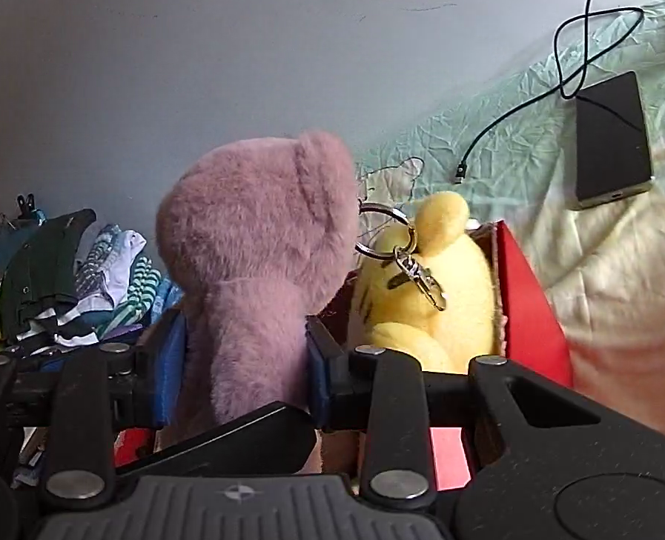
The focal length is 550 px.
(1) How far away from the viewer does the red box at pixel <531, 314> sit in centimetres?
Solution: 28.9 cm
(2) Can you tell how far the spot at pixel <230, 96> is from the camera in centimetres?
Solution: 74.8 cm
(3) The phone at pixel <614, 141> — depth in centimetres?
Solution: 44.0 cm
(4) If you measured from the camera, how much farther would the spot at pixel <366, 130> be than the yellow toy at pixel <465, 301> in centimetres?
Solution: 50.8 cm
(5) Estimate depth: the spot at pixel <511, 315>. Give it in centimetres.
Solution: 25.2 cm
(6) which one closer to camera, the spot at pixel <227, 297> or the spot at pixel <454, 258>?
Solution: the spot at pixel <227, 297>
